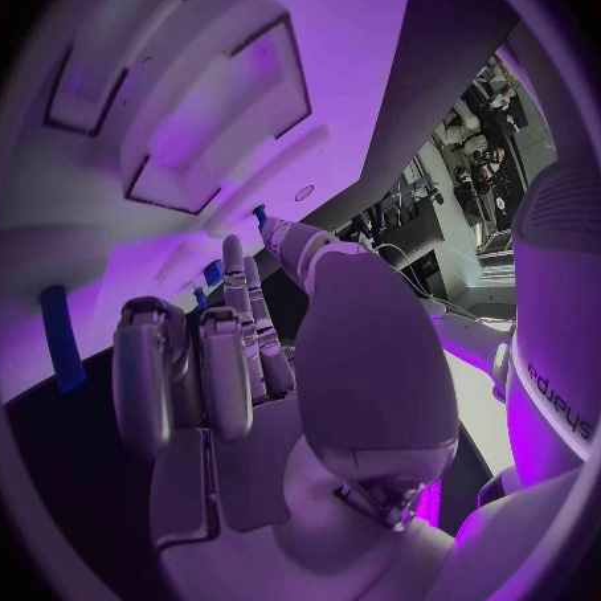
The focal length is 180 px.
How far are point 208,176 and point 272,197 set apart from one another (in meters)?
0.081

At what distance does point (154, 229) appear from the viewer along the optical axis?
8.5 cm

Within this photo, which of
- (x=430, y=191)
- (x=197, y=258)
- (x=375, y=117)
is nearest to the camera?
(x=375, y=117)

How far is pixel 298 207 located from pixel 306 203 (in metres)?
0.012

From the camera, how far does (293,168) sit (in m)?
0.115

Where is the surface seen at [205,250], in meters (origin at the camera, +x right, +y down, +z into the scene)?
(-0.089, -0.037, 0.151)

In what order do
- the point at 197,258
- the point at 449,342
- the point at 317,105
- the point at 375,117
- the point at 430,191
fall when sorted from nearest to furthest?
the point at 317,105 → the point at 375,117 → the point at 197,258 → the point at 449,342 → the point at 430,191

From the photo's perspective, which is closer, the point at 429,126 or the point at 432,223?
the point at 429,126

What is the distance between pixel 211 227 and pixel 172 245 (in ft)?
0.108

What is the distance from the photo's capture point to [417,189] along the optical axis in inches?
45.81

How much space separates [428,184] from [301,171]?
1551 millimetres

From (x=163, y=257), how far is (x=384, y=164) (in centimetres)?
32.7

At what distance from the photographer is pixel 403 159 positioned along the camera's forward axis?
0.263 meters

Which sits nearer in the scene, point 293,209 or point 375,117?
point 375,117

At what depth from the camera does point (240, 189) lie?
0.366ft

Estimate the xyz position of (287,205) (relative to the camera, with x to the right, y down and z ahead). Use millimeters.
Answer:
(-13, -78, 174)

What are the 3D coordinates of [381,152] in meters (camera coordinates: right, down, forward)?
(0.114, -0.164, 0.200)

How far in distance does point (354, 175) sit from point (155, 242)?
23.7cm

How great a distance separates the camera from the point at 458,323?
0.357 metres

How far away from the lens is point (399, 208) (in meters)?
1.262

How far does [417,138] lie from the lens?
0.636 feet

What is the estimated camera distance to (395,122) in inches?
5.39
